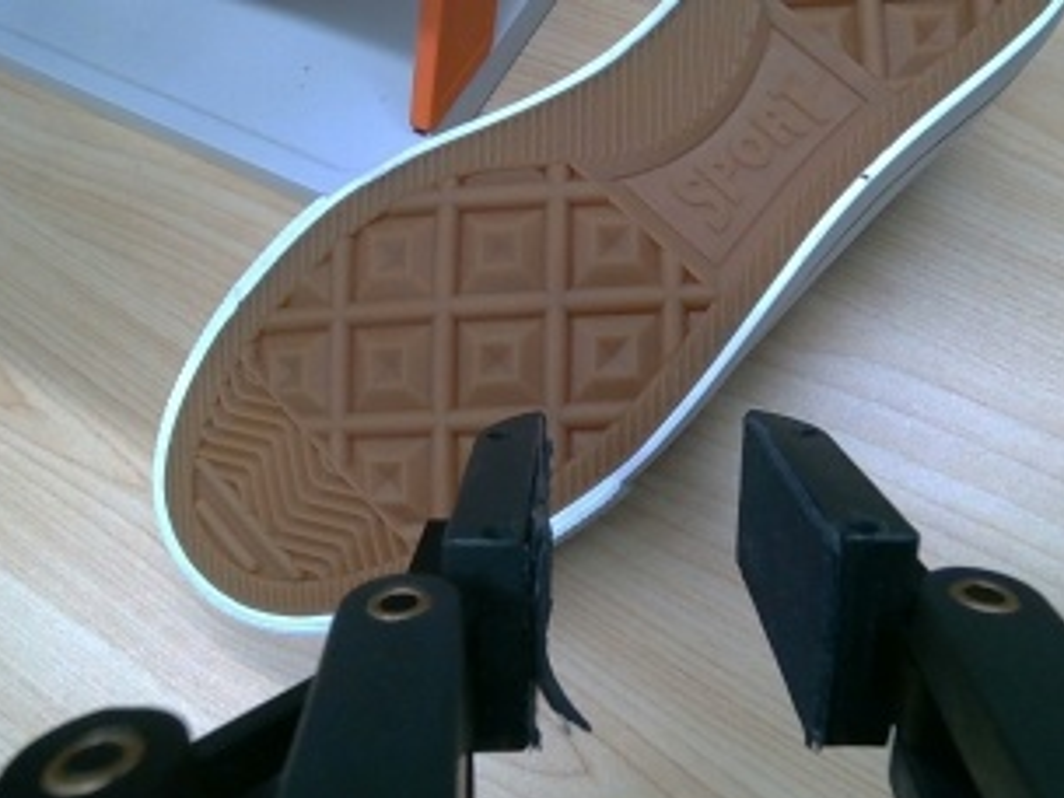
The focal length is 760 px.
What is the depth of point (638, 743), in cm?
18.0
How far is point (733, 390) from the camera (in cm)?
20.6
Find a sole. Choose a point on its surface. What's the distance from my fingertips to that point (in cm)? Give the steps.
Where the fingertips would meet: at (643, 464), depth: about 11.2 cm
Sole: at (565, 260), depth: about 16.0 cm
Forward = object depth - fingertip depth = 16.0 - 11.2 = 4.8 cm
Right of the fingertips: about -1.3 cm
Down from the fingertips: about -4.0 cm
Total distance = sqrt(forward^2 + right^2 + down^2) = sqrt(4.8^2 + (-1.3)^2 + (-4.0)^2) = 6.4 cm
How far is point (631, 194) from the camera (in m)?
0.161
